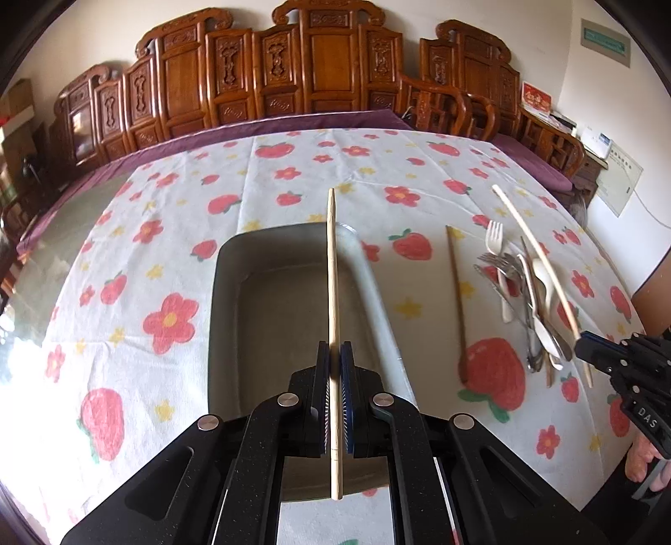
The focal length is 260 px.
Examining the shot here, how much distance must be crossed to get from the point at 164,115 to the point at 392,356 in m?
1.400

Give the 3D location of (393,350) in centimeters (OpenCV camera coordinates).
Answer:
(3.7, 4.2, 15.9)

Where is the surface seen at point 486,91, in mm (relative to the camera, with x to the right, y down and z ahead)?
(850, -1090, 946)

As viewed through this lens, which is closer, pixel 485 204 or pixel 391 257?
pixel 391 257

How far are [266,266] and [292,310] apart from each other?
0.053 m

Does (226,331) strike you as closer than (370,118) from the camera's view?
Yes

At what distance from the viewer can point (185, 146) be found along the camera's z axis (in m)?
0.804

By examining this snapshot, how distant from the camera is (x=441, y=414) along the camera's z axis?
176mm

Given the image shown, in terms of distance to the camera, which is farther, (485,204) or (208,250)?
(485,204)

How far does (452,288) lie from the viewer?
0.255 metres

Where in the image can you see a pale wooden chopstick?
(332, 268)

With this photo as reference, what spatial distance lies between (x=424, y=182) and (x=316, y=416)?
1.353 ft

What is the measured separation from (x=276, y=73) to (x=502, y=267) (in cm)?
119.3

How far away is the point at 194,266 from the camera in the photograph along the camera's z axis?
0.873ft

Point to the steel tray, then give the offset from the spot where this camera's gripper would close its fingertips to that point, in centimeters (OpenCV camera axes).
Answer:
[377,302], offset (3.0, -2.3, 5.2)

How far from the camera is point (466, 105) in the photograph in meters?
0.571

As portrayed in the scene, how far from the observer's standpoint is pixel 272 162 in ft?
1.375

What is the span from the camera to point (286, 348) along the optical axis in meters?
0.210

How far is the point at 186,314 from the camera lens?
0.745ft
